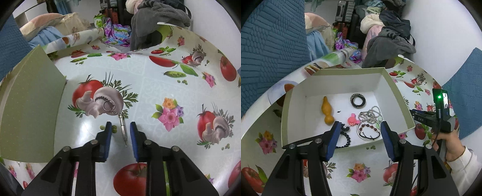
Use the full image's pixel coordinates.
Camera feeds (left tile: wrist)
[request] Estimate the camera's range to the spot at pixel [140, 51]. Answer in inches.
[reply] 17.8 inches
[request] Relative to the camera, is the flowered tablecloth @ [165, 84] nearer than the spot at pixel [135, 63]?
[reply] Yes
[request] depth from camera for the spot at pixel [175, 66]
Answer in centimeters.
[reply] 17.2 centimeters
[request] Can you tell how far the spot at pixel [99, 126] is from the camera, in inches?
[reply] 5.2 inches
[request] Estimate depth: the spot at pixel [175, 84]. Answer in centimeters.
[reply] 15.4 centimeters
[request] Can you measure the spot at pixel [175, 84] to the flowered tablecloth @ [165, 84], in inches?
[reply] 0.9 inches
